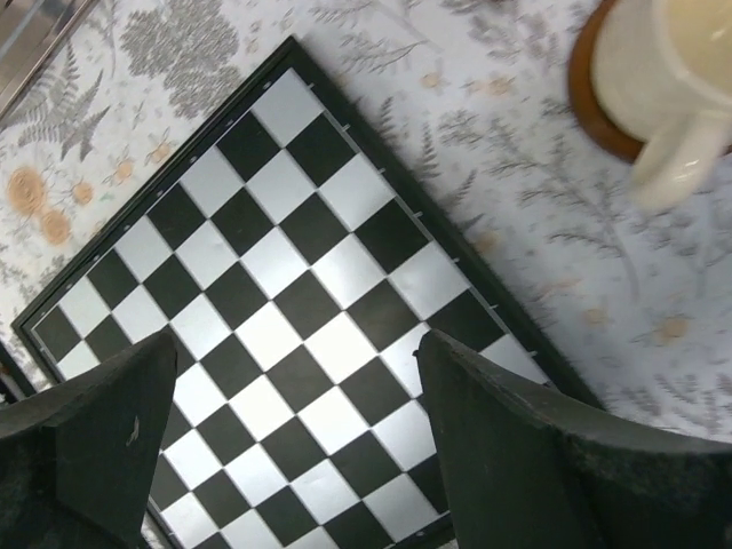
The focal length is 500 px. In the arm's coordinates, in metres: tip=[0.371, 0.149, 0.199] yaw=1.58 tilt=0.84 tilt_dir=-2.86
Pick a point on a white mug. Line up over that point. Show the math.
White mug: pixel (687, 52)
Going straight down, the gripper lands at: (377, 289)
Gap right in the image ≈ 0.136 m
Gap up in the image ≈ 0.106 m
Image right, in the arm's axes = (cos(yaw), sin(yaw)) = (cos(1.58), sin(1.58)) = (-0.009, 1.000)
Image up, in the arm's axes = (-sin(yaw), cos(yaw)) = (-1.000, -0.009)
Move = gap right × image right + gap up × image up = 0.136 × (-0.009, 1.000) + 0.106 × (-1.000, -0.009) = (-0.107, 0.135) m
Goal = tip + move = (0.371, 0.149) + (-0.107, 0.135) = (0.264, 0.284) m
Distance to move = √((-0.107)² + 0.135²) = 0.172 m
Lined up to begin with (within 0.02 m)? 0.172 ≥ 0.02, so no
